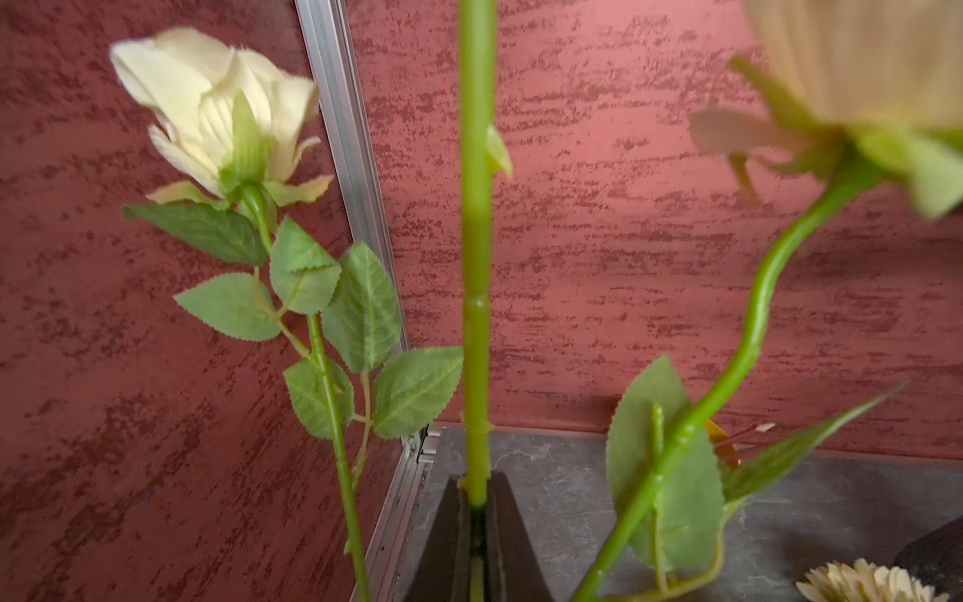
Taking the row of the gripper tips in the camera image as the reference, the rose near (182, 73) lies above it.
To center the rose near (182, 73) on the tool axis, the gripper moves 12.0 centimetres to the left and 10.3 centimetres up.
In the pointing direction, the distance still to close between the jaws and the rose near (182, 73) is 10.0 centimetres.
